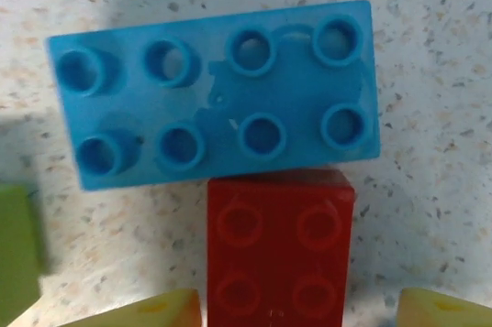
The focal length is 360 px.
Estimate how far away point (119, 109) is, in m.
0.072
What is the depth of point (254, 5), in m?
0.085
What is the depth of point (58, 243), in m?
0.097
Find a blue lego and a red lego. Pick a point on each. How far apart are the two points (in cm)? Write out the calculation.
Blue lego: pixel (218, 92), depth ≈ 7.0 cm
Red lego: pixel (278, 270), depth ≈ 7.9 cm
Offset in the image plane ≈ 3.9 cm
Depth offset = 7.9 - 7.0 = 0.9 cm
Distance = √(offset in the image plane² + depth offset²) = √(3.9² + 0.9²) = 4.0 cm
